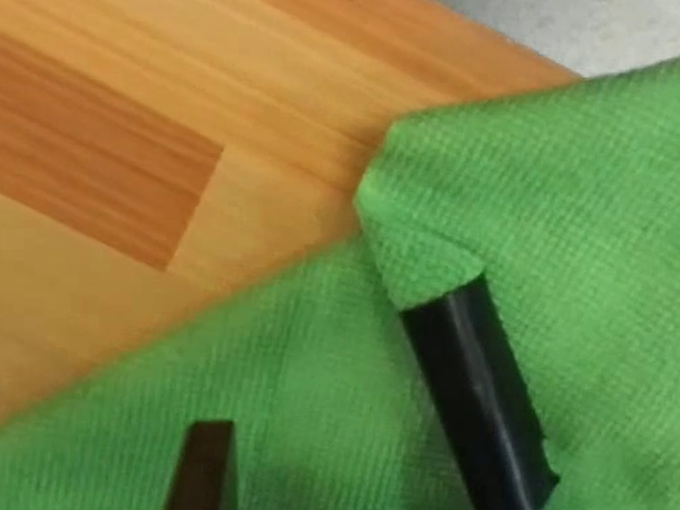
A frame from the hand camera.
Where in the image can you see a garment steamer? The camera can't see the garment steamer from here.
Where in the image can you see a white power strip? This photo doesn't show any white power strip.
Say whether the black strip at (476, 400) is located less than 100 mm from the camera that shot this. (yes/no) No.
